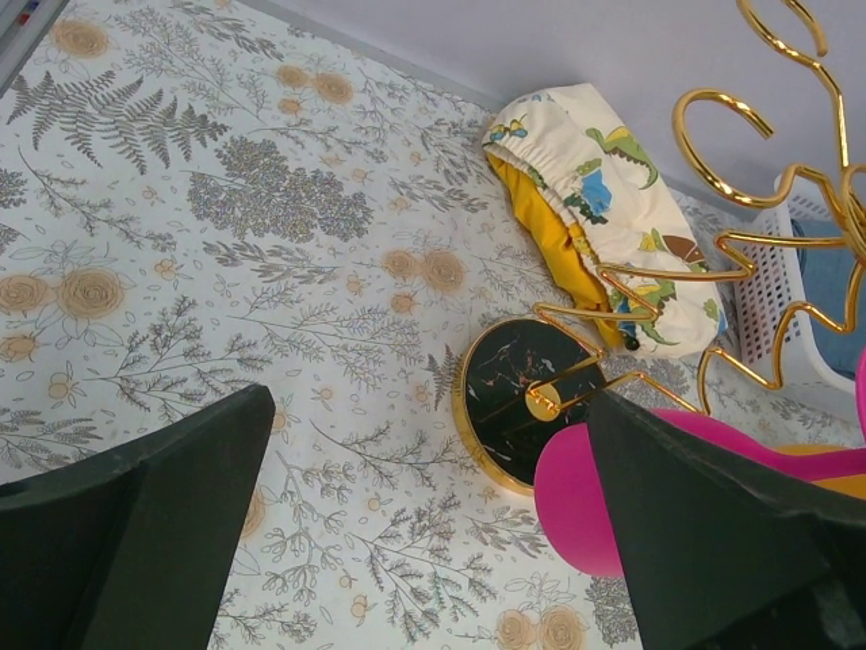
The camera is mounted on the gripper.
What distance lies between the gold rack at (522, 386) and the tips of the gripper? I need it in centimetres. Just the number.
30.8
